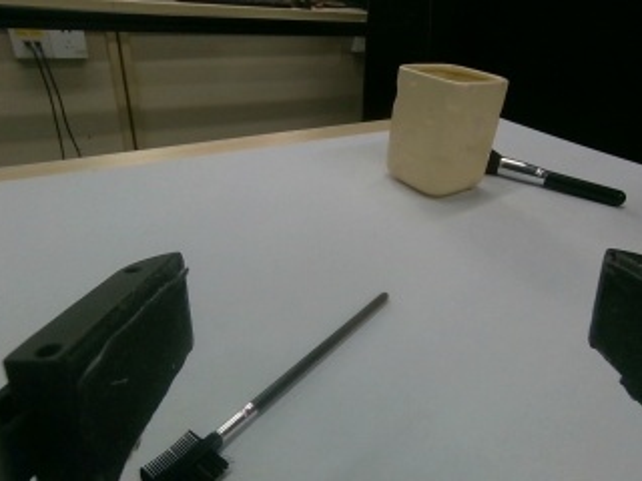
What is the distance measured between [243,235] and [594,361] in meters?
0.25

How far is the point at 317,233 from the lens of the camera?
13.53 inches

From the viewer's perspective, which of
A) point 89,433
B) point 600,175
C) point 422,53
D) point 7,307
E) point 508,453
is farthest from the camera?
point 422,53

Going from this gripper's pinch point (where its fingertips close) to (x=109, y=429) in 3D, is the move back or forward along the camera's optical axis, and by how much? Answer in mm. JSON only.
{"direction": "back", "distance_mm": 45}

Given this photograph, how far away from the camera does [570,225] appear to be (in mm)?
385

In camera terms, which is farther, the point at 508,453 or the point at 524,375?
the point at 524,375

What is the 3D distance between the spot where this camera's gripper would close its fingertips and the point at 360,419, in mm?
118

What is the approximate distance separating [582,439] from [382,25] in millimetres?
1366

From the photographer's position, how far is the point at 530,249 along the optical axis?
1.124ft

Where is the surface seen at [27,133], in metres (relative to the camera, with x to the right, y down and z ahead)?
(-0.835, -0.306, 1.277)

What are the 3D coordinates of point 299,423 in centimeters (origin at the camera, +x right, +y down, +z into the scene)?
(-0.9, 8.3, 19.7)

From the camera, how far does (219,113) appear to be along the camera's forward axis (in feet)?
5.22

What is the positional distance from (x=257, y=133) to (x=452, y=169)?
141.7 centimetres

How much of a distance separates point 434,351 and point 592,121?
1013 mm

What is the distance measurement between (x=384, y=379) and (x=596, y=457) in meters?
0.10

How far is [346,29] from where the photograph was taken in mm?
1291

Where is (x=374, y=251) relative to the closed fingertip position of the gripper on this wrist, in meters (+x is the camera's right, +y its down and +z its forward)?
(0.023, 0.002, 0.214)

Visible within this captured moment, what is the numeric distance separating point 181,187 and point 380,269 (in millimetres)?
202

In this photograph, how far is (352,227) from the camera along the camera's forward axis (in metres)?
0.36

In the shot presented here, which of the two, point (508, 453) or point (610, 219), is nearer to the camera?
point (508, 453)

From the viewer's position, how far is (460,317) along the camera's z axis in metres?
0.27

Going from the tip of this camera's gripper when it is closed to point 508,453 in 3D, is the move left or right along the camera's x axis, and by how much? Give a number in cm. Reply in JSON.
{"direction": "right", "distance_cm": 6.7}

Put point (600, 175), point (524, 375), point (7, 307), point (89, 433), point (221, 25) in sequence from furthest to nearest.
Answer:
point (221, 25) → point (600, 175) → point (7, 307) → point (524, 375) → point (89, 433)

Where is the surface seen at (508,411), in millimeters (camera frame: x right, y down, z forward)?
(92, 84, 208)

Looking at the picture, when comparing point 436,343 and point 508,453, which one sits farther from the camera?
point 436,343

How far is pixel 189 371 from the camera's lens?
219mm

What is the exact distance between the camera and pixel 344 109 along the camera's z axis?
1894 millimetres
